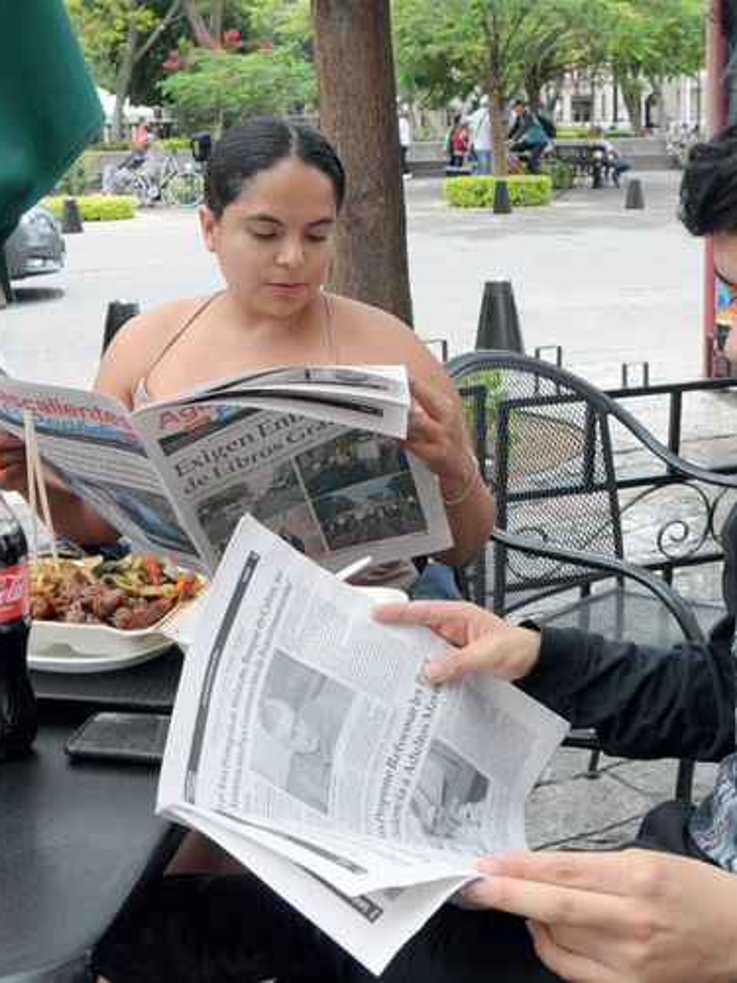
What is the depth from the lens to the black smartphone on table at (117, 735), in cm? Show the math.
Opposite edges: (66, 741), (164, 748)
Physical size across the line of sight ≈ 11.4 cm
Size in the image = √((164 − 66)² + (748 − 741)²) = 98 px
Focal length ≈ 1330 px
Distance = focal length × physical size ÷ size in the image = 1330 × 11.4 ÷ 98 = 154.7 cm
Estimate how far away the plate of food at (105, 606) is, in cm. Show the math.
Opposite edges: (30, 585), (203, 585)
Physical size across the line of sight ≈ 23.1 cm
Size in the image = 203 − 30 = 173 px
Distance = focal length × physical size ÷ size in the image = 1330 × 23.1 ÷ 173 = 177.6 cm
